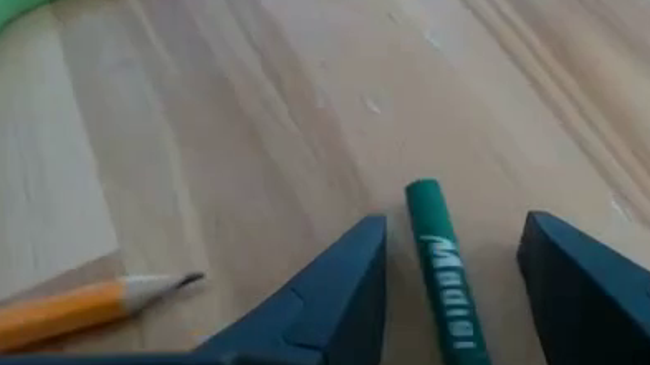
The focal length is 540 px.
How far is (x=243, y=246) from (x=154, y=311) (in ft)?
0.063

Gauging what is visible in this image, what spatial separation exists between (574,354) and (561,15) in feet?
0.318

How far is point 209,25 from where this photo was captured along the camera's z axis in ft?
0.464

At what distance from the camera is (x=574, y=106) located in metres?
0.122

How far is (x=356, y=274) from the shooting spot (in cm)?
7.9

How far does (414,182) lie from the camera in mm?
110

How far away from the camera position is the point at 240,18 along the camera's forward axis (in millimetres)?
142

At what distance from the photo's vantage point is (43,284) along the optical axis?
11.0 centimetres

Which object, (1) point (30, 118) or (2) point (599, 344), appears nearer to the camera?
(2) point (599, 344)

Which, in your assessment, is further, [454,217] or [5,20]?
[5,20]

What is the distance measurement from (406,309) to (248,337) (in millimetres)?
45

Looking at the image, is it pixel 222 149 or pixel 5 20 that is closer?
pixel 222 149

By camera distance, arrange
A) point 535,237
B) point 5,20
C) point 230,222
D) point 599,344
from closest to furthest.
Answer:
point 599,344, point 535,237, point 230,222, point 5,20

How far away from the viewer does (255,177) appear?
4.64 inches

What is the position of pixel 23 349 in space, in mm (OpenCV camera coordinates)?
(-51, 29, 104)

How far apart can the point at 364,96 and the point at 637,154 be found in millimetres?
65

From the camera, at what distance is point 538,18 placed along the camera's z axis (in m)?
0.137

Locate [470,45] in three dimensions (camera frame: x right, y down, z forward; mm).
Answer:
(37, -35, 133)

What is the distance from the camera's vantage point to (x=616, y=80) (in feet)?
0.410

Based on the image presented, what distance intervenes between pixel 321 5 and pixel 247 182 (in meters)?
0.056

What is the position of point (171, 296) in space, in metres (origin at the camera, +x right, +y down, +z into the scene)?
(-0.028, 0.021, 0.107)

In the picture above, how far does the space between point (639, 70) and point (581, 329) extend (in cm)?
8.4

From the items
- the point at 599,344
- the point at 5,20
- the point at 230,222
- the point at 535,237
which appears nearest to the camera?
the point at 599,344
